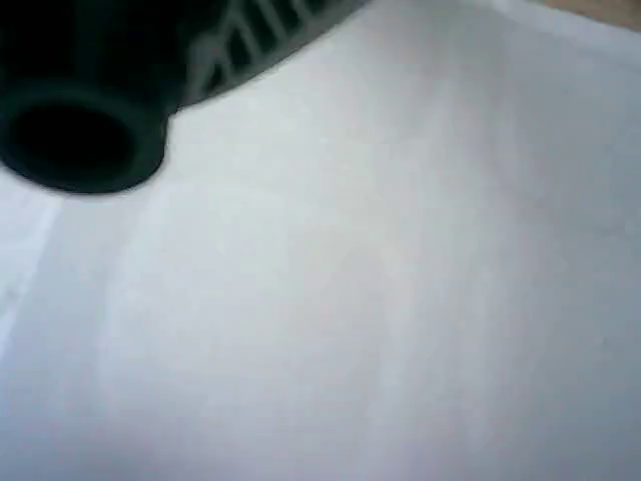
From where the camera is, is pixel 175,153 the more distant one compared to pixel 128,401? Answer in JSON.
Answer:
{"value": false}
